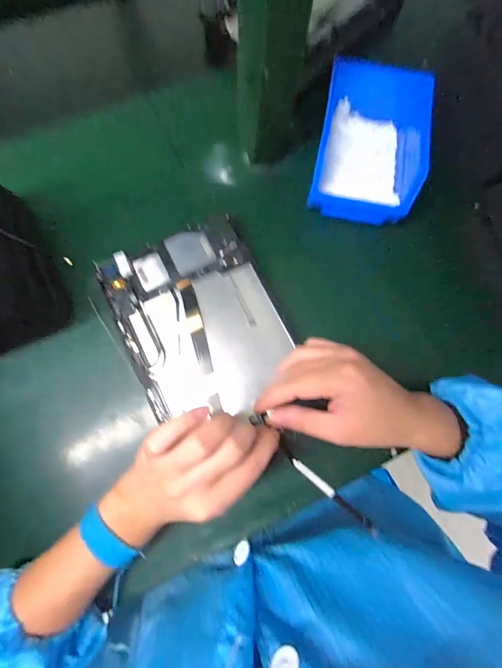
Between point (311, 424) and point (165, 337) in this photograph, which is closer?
point (311, 424)

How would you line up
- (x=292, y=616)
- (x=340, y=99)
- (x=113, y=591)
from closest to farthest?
(x=292, y=616), (x=113, y=591), (x=340, y=99)

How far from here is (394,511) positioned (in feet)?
1.293

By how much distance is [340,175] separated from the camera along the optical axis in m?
0.358

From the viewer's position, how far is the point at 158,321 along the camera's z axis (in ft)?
1.001

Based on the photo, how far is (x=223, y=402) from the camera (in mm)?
293

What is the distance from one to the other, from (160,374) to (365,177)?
30.9 centimetres

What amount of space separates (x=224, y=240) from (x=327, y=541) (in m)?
0.292

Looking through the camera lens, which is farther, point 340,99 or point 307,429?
point 340,99

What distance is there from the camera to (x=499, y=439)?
23.6 centimetres

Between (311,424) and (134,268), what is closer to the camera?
(311,424)

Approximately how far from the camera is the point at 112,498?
24.6 cm

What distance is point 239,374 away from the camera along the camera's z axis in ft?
0.987

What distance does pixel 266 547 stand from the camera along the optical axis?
0.938 feet

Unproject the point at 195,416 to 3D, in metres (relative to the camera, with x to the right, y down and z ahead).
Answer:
(-0.035, 0.052, 0.200)

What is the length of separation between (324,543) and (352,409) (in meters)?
0.127

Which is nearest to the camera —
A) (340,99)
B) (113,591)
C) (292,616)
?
(292,616)

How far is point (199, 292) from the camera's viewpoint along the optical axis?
0.312m

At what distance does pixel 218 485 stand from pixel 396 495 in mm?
332

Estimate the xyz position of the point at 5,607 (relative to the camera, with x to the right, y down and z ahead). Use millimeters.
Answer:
(-177, 197, 227)

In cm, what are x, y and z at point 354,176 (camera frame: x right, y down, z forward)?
(11.8, -17.8, 35.9)

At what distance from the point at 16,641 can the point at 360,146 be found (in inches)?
21.08
